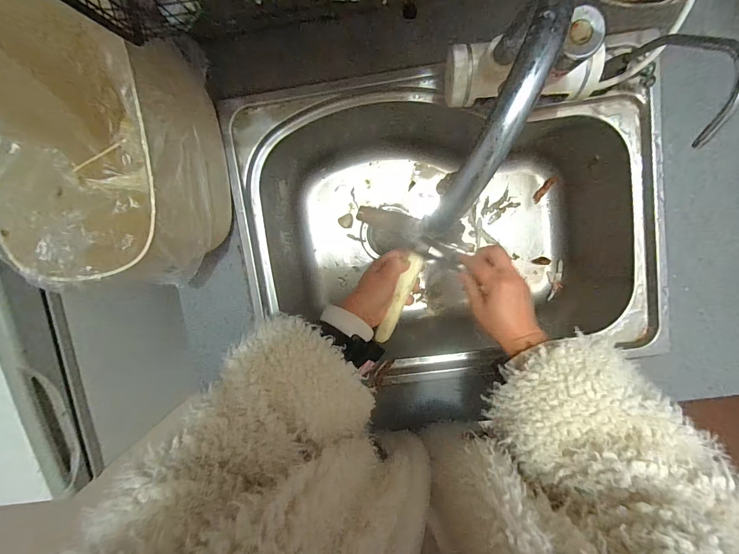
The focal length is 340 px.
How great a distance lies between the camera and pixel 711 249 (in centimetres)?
45.5

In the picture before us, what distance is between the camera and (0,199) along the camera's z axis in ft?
1.000

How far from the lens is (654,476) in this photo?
0.880 ft

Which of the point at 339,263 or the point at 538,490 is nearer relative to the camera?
the point at 538,490

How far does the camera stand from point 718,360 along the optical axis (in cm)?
47.9

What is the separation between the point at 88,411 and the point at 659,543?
70.1 centimetres

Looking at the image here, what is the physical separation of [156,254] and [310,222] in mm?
358

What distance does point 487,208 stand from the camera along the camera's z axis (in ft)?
2.131

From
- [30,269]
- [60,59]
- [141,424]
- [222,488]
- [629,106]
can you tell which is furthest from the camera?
[141,424]

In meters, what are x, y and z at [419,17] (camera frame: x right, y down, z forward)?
(0.064, -0.333, 0.435)

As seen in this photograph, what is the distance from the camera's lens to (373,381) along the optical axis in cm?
49.2

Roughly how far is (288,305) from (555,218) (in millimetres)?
504

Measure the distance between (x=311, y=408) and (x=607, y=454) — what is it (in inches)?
10.19

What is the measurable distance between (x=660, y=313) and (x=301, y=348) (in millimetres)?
487

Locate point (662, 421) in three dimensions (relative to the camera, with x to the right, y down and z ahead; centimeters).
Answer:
(25.9, 12.8, 30.0)

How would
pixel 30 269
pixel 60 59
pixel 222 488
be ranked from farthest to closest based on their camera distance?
pixel 60 59, pixel 30 269, pixel 222 488

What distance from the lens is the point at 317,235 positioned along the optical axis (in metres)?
0.661

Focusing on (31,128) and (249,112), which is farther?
(249,112)

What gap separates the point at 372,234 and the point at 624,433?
0.484 metres

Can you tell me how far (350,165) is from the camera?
2.130ft

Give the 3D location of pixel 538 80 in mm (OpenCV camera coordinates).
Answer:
(95, -110, 190)

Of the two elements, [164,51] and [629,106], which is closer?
[164,51]

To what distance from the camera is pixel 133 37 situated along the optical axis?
0.252 metres
